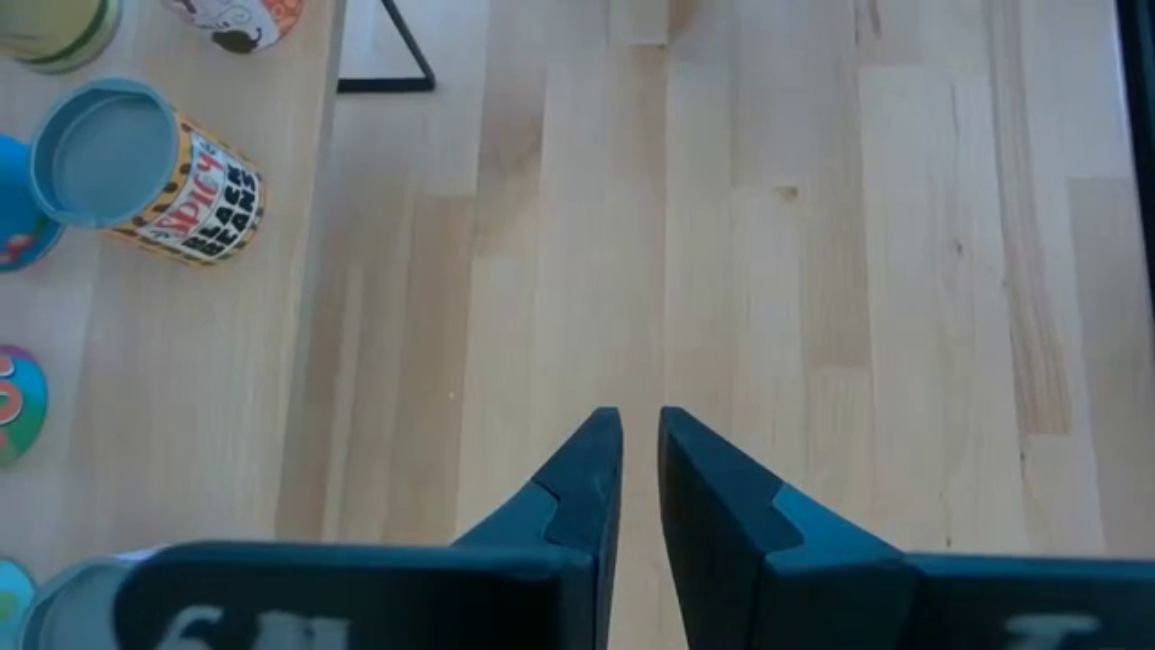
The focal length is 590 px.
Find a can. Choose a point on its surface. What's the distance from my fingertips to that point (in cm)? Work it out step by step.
Where the fingertips would meet: at (637, 433), depth ≈ 11.0 cm
Can: at (138, 177), depth ≈ 23.7 cm
Ahead = object depth - fingertip depth = 23.7 - 11.0 = 12.7 cm
Right of the fingertips ≈ -19.3 cm
Down from the fingertips ≈ -8.2 cm
Straight-line distance = √(ahead² + right² + down²) = √(12.7² + (-19.3)² + (-8.2)²) = 24.5 cm
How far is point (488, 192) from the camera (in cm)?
44.0
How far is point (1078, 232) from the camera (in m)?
0.408
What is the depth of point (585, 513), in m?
0.066
